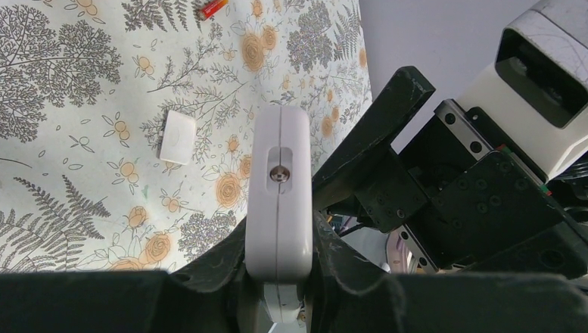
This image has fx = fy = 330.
Prompt: I need to know if the surface at column 231, row 189 is closer than 20 centimeters to the camera.
Response: No.

Prompt: I need to know if the surface at column 109, row 37 is closer than 10 centimeters to the camera.
Response: No.

Prompt: I need to know if the surface at column 197, row 63 is closer than 20 centimeters to the camera.
Response: No.

Prompt: I need to know if the surface at column 98, row 172 is closer than 40 centimeters to the camera.
Response: Yes.

